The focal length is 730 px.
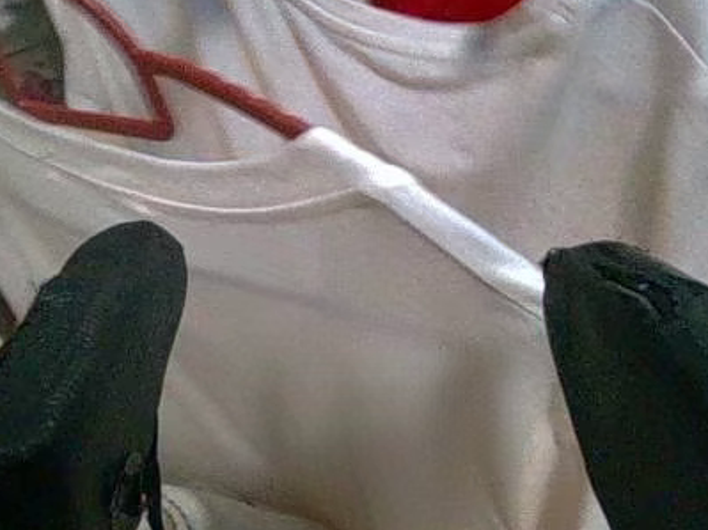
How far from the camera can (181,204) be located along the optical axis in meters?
0.236

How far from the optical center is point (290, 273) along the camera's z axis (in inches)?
9.20

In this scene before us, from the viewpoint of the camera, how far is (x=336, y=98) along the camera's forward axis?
0.337 m

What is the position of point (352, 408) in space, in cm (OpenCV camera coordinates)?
(-0.1, 5.2, 26.6)

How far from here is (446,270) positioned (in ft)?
0.626

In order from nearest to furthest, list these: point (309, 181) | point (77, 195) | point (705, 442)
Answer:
point (705, 442) < point (309, 181) < point (77, 195)

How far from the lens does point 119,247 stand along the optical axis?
88mm

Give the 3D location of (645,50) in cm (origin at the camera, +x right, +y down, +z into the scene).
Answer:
(11.1, -8.2, 27.6)

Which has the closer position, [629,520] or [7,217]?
[629,520]

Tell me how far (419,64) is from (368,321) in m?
0.140

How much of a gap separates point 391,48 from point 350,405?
15.6cm

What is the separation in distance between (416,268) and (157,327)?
0.118 meters

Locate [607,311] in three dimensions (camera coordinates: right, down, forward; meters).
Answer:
(0.029, 0.005, 0.086)

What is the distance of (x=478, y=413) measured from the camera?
8.66 inches

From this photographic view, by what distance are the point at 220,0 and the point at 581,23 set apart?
0.521 feet

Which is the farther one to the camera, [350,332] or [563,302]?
[350,332]

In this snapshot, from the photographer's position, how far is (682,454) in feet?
0.235

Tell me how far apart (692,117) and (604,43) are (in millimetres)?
43

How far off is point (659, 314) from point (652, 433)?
1.2cm

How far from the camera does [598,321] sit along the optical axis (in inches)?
3.47

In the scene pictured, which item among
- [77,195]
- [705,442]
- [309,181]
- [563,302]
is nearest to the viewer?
[705,442]

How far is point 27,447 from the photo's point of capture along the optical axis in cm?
5.9

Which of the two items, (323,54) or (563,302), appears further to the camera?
(323,54)
